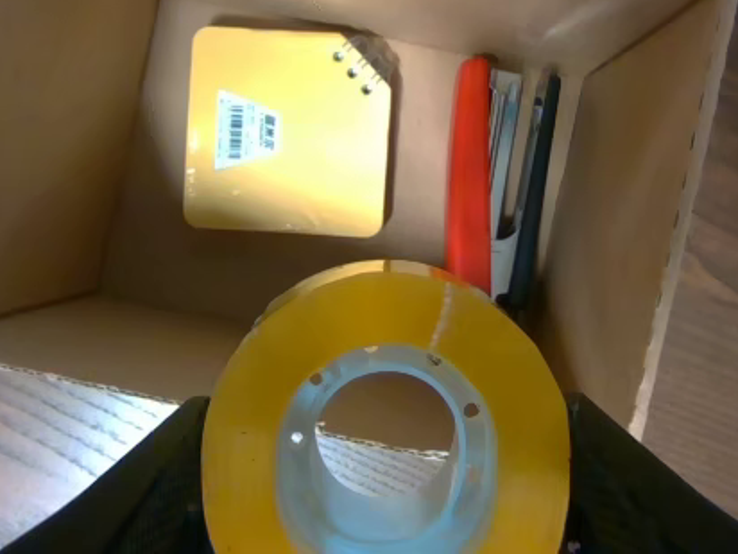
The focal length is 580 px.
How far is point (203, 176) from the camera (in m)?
0.230
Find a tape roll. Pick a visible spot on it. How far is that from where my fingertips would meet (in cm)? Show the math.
Where the fingertips would meet: pixel (376, 442), depth ≈ 9.5 cm
Tape roll: pixel (377, 318), depth ≈ 7.9 cm
Forward = object depth - fingertip depth = 7.9 - 9.5 = -1.6 cm
Right of the fingertips ≈ 0.0 cm
Down from the fingertips ≈ -2.3 cm
Total distance = sqrt(forward^2 + right^2 + down^2) = sqrt((-1.6)^2 + 0.0^2 + (-2.3)^2) = 2.8 cm
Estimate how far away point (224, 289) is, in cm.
24.2
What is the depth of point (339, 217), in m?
0.230
